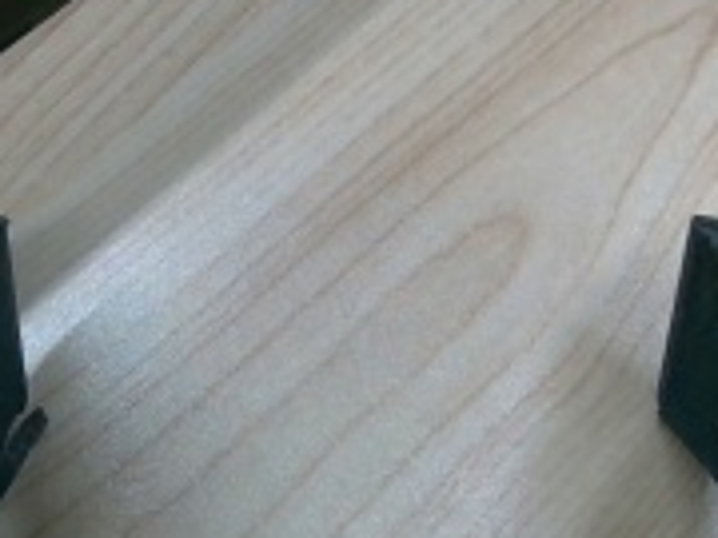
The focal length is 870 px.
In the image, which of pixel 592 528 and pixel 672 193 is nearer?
pixel 592 528

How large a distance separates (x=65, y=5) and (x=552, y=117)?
71 mm

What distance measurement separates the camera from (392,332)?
107 millimetres

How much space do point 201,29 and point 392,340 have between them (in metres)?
0.054

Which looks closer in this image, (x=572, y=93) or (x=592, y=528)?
(x=592, y=528)

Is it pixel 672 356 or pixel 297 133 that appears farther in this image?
pixel 297 133

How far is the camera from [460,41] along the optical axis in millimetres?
128

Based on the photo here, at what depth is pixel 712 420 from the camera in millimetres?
87

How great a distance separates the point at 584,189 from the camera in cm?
11.9

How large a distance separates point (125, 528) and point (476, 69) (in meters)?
0.078

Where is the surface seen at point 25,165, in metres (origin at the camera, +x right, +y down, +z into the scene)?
(-0.045, -0.014, 0.112)

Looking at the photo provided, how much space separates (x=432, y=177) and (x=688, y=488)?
0.049 metres

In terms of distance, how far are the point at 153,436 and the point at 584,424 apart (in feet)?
0.166

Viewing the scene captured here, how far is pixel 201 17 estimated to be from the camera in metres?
0.126

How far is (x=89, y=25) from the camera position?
12.3 centimetres

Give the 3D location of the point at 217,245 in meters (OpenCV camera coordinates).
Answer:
(-0.018, -0.003, 0.110)

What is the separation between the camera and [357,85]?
12.3 cm

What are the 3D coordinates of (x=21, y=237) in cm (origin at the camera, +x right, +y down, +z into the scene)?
(-4.3, -0.4, 10.8)

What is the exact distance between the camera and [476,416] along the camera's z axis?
0.103m

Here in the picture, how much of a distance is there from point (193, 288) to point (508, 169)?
4.5cm

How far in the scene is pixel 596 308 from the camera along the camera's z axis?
0.363 feet
